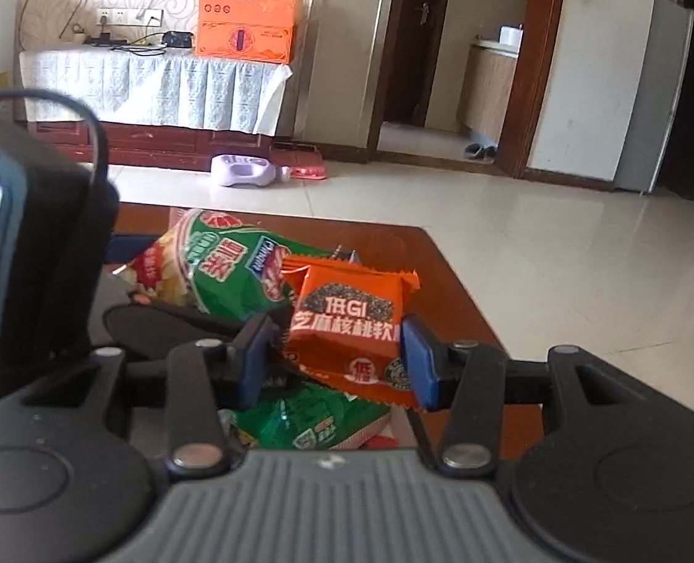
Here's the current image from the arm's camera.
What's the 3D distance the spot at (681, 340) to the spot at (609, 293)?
About 1 ft, straight-line.
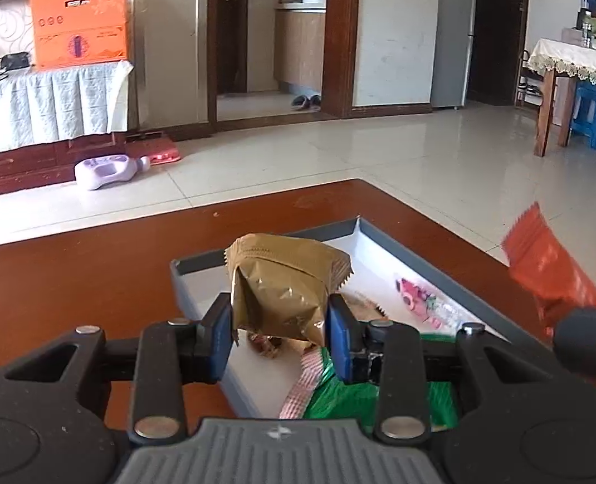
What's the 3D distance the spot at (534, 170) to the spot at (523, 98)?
About 8 ft, straight-line.
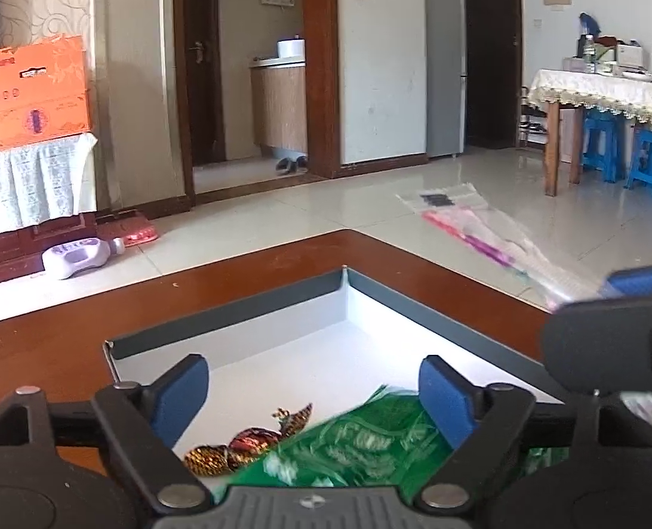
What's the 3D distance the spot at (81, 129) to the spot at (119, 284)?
About 2 ft, straight-line.
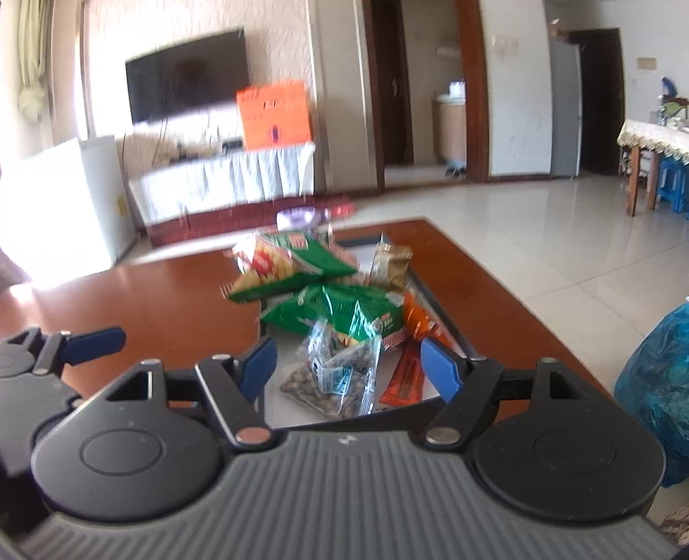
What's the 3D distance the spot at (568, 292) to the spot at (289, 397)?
About 4 ft, straight-line.
